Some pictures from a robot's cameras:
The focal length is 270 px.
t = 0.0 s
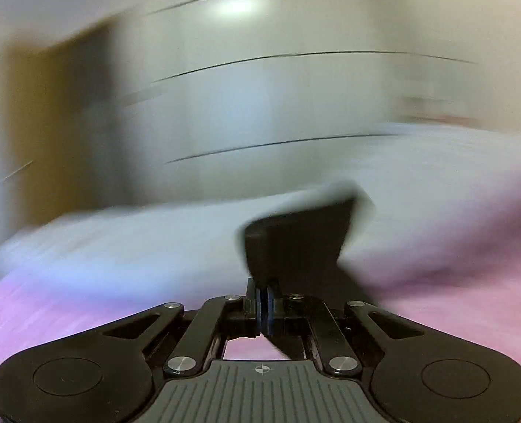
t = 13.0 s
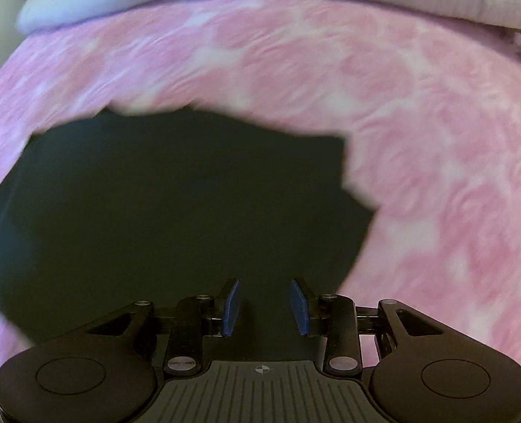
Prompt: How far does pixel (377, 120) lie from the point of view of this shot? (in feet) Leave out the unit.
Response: 0.9

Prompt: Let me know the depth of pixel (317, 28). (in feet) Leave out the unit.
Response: 1.1

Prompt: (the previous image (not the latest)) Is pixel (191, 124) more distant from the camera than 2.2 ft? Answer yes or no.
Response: Yes

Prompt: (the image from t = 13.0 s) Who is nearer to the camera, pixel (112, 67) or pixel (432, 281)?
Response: pixel (432, 281)

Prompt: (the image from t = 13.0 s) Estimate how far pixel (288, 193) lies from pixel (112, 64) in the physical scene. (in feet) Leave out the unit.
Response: 1.2

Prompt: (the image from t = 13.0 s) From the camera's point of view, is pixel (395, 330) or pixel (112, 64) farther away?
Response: pixel (112, 64)

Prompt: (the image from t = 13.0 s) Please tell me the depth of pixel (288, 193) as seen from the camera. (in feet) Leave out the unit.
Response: 0.8

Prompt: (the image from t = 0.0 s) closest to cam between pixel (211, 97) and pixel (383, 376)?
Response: pixel (383, 376)

